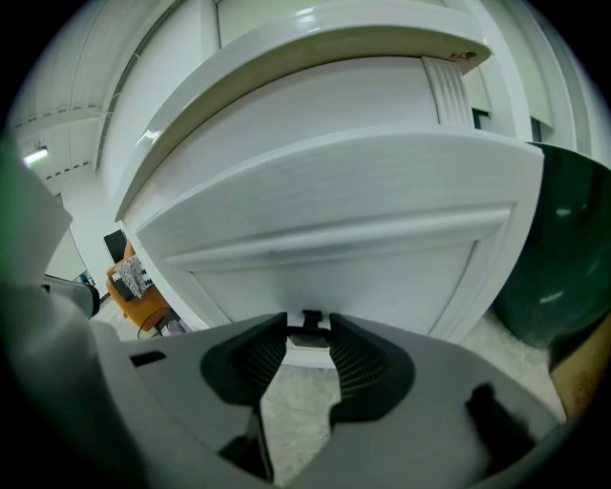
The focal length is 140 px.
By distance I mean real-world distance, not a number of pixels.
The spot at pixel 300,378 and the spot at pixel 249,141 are 27.8 inches apart.
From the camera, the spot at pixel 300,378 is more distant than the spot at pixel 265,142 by 11.9 inches.
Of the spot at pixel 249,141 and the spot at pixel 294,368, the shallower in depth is the spot at pixel 249,141.
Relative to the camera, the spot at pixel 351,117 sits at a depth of 4.3 inches.
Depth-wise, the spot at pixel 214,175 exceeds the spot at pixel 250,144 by 1.1 inches.
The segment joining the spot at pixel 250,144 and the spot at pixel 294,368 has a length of 27.8 inches.
